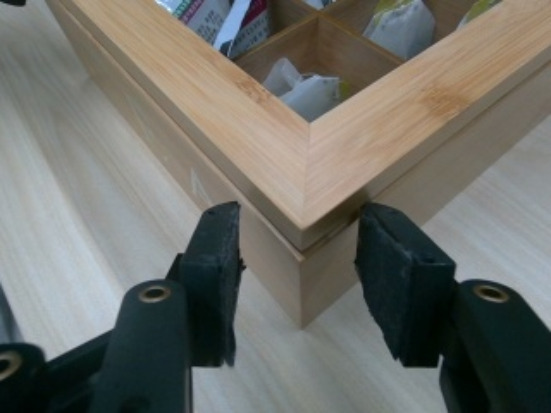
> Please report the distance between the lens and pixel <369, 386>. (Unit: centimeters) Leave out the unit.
14.9
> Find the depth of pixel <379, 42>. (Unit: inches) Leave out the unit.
7.2
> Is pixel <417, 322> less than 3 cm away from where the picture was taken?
nope
